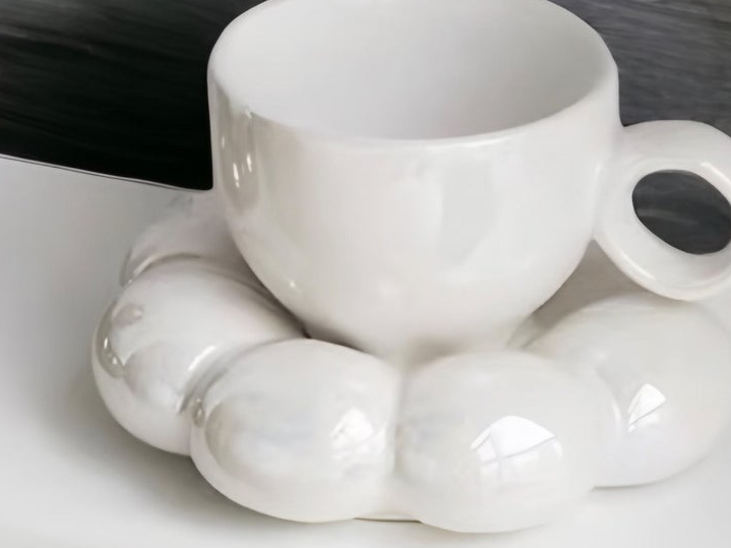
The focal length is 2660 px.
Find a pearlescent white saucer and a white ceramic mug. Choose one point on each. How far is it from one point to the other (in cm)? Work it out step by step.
Pearlescent white saucer: at (423, 415), depth ≈ 55.9 cm
White ceramic mug: at (446, 161), depth ≈ 55.9 cm
Gap across the image ≈ 5.3 cm
Depth gap = 55.9 - 55.9 = 0.0 cm
Straight-line distance = √(gap across the image² + depth gap²) = √(5.3² + 0.0²) = 5.3 cm
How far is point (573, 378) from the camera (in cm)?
57.1
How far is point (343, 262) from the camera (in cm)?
57.4
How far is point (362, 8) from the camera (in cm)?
63.4
